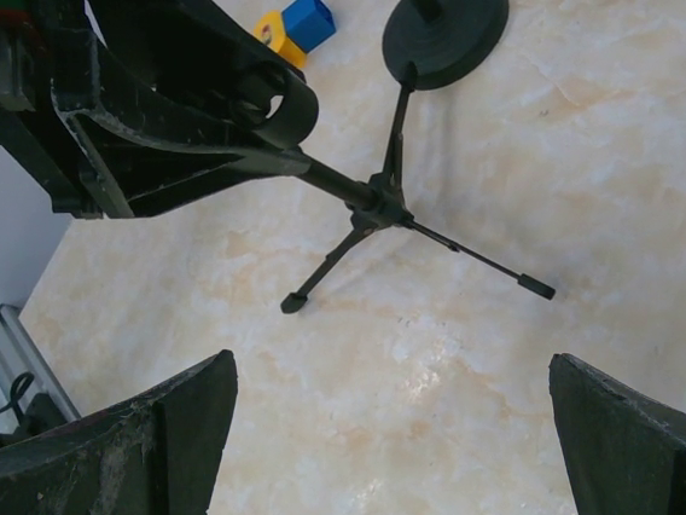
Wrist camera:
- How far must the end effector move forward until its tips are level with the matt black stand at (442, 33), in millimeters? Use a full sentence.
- The approach depth from the fingertips to the matt black stand at (442, 33) is about 340 mm.
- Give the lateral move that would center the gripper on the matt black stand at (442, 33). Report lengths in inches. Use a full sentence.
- Seen from the wrist camera, the matt black stand at (442, 33) is offset from the fingertips by 1.3 in to the right.
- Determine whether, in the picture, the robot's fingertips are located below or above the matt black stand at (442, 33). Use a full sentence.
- The robot's fingertips appear below the matt black stand at (442, 33) in the picture.
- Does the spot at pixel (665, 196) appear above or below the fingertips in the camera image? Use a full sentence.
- The spot at pixel (665, 196) appears above the fingertips in the camera image.
